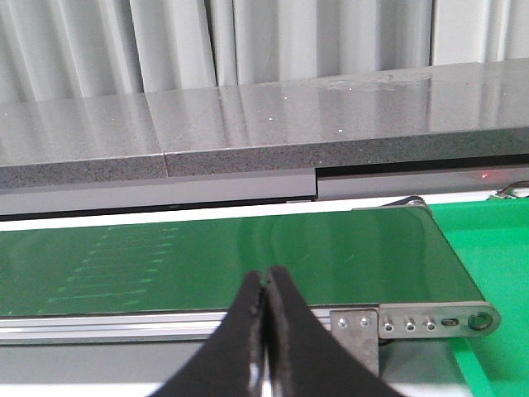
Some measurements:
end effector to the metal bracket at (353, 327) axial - 0.146 meters
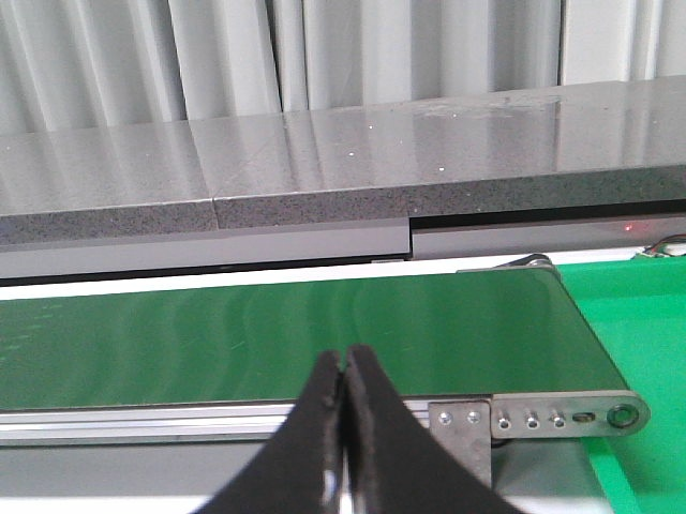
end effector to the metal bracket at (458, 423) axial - 0.146 meters
